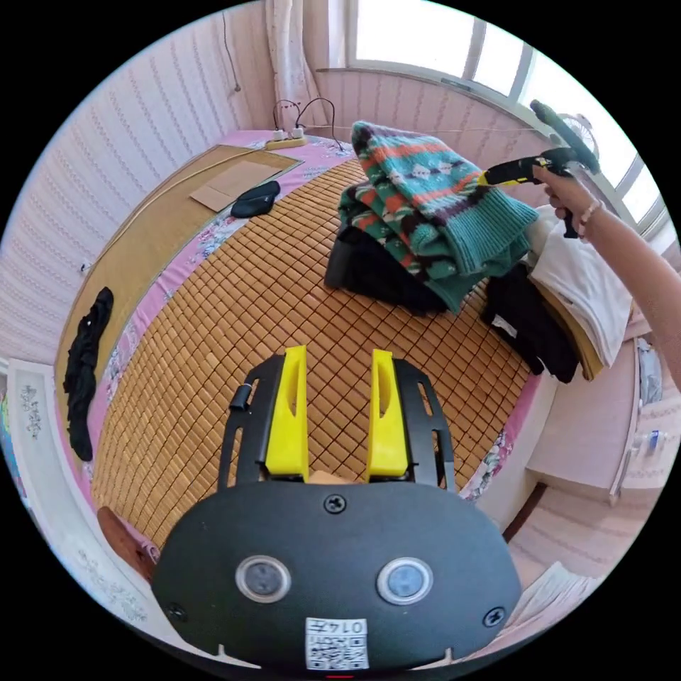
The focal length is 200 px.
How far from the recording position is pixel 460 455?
34.1 centimetres

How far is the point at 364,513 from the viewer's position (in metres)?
0.04

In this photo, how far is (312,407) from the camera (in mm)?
372

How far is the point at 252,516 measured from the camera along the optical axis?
3.9 centimetres

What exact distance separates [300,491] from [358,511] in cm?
1.7

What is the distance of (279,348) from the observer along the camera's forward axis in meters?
0.40

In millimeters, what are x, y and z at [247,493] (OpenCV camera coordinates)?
(-28, 42, 44)

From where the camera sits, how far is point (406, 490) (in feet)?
0.16

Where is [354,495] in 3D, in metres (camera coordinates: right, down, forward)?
(0.003, 0.041, 0.046)

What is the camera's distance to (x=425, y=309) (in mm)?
403

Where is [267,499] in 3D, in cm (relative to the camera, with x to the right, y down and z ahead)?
(-2.2, 4.3, 4.4)

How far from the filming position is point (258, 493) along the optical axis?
0.04 meters

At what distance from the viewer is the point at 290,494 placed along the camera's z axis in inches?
1.81
